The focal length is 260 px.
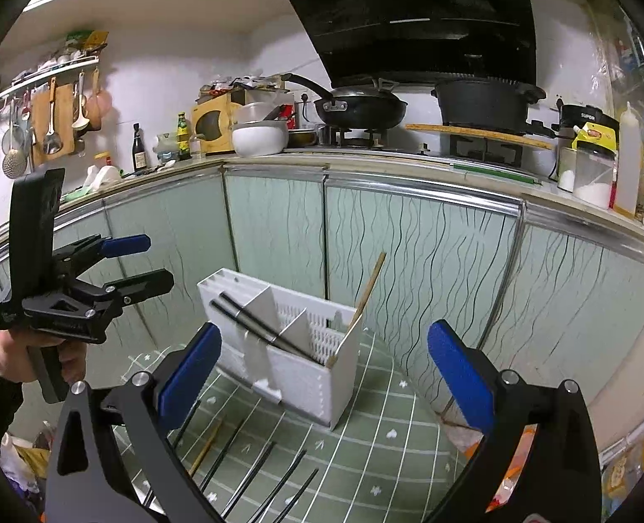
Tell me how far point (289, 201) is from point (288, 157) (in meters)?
0.122

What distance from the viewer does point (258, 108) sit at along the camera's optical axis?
2.281 feet

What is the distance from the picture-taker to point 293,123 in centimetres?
110.9

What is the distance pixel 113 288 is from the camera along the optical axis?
123 mm

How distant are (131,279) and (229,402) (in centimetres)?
31.7

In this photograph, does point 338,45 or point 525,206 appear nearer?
point 525,206

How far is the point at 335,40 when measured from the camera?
76.0 centimetres

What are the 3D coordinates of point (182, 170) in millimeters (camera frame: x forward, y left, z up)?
(718, 458, 294)

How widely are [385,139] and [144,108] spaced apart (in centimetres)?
116.9

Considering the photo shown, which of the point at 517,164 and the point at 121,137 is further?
the point at 121,137

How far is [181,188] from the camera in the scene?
2.422 ft

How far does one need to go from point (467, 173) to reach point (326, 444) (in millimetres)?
508

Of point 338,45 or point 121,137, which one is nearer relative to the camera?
point 338,45

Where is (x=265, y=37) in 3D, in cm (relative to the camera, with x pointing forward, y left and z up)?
(110.3, 34.8, 136.8)

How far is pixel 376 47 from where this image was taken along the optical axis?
0.730 m

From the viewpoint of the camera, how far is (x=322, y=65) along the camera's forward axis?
1.013 meters

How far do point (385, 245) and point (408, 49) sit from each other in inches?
30.80

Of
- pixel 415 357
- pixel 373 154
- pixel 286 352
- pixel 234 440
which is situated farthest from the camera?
pixel 415 357

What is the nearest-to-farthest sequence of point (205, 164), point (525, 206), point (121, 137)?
1. point (525, 206)
2. point (205, 164)
3. point (121, 137)

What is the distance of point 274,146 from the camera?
733mm

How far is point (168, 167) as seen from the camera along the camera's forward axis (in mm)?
735

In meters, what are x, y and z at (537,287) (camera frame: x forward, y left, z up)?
(0.361, -0.411, -0.052)

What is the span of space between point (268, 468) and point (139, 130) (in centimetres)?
140.4
